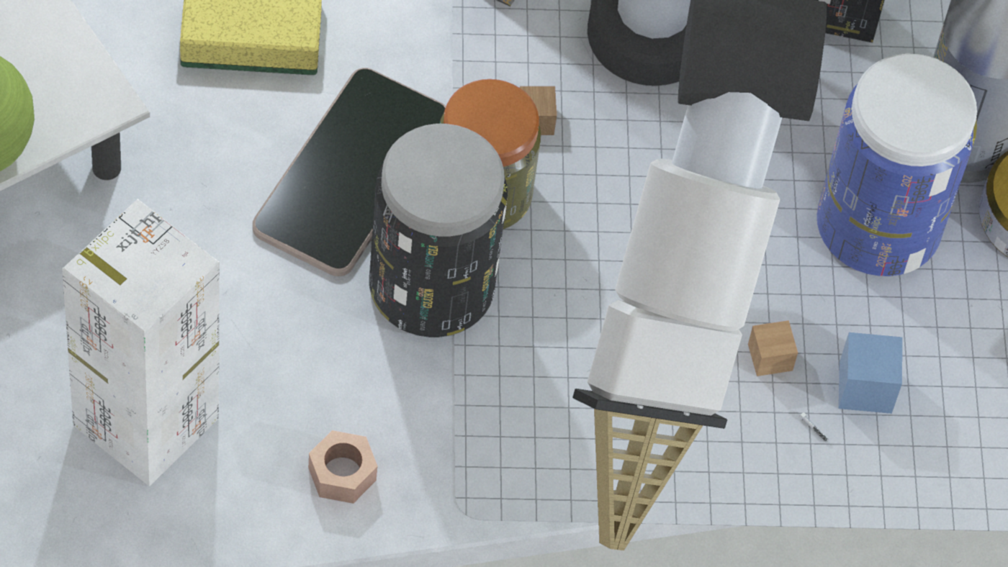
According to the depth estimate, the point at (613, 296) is 7.8 feet from the camera.
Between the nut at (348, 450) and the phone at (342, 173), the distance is 0.7 feet.
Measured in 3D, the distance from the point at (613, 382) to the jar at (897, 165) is 1.3 feet.
